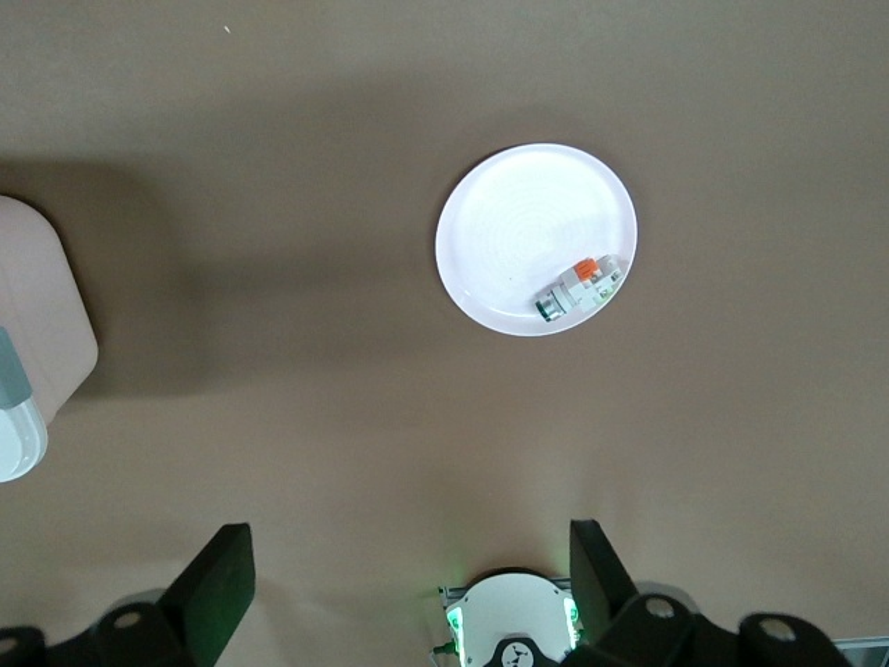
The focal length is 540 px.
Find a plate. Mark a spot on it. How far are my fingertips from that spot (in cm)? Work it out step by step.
Where the fingertips would meet: at (412, 531), depth ≈ 16.4 cm
Plate: at (542, 207), depth ≈ 49.1 cm
Ahead = object depth - fingertip depth = 49.1 - 16.4 = 32.7 cm
Right of the fingertips ≈ 9.7 cm
Down from the fingertips ≈ -17.7 cm
Straight-line distance = √(ahead² + right² + down²) = √(32.7² + 9.7² + (-17.7)²) = 38.4 cm
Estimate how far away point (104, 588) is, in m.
0.751
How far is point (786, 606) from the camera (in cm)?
77.5
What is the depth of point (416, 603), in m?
0.768
